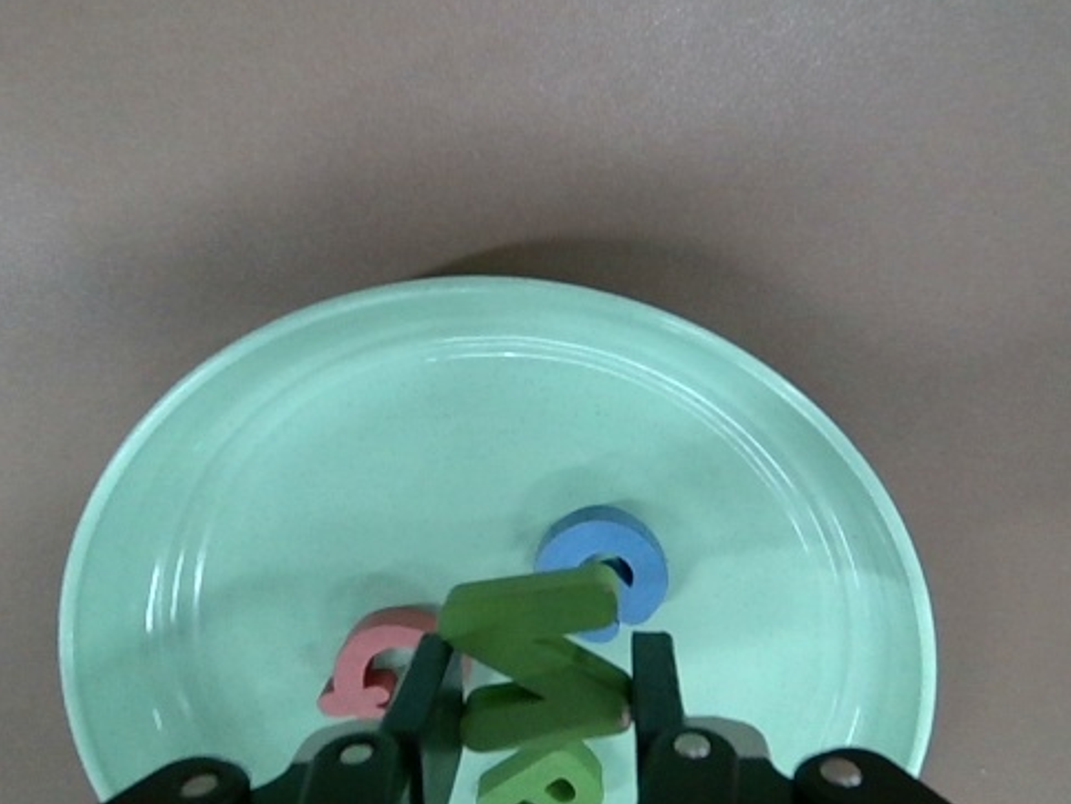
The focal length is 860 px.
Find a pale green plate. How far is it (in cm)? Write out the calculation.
Position in the image: (381, 450)
Edges: (74, 544), (897, 517)
Size in the image = √((897 - 74)² + (544 - 517)²) = 823 px
True size ≈ 17.5 cm
Depth = focal length × true size / size in the image = 860 × 17.5 / 823 = 18.3 cm
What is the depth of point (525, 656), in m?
0.149
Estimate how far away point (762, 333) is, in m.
0.194
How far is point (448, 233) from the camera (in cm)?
19.0
